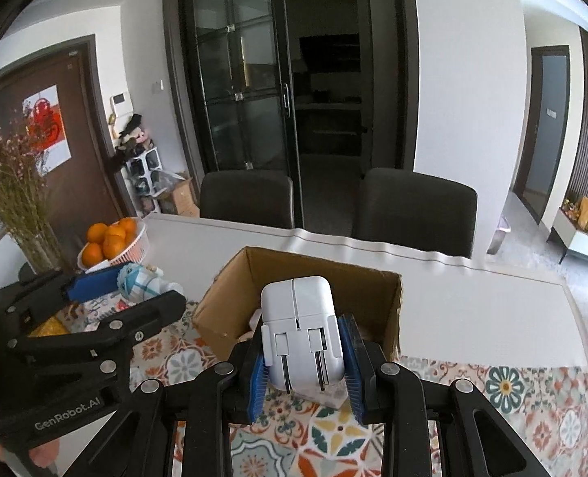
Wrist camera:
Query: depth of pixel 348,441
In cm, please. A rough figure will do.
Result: The depth is 25 centimeters.
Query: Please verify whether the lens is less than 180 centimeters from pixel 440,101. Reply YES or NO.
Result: YES
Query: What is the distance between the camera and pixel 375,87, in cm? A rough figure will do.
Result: Roughly 124 centimeters.
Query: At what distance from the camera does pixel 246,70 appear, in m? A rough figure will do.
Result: It's 1.32 meters away.
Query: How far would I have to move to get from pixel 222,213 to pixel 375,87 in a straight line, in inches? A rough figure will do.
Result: Straight line: 46 inches.
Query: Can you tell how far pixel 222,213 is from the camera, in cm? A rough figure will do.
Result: 82 centimeters.
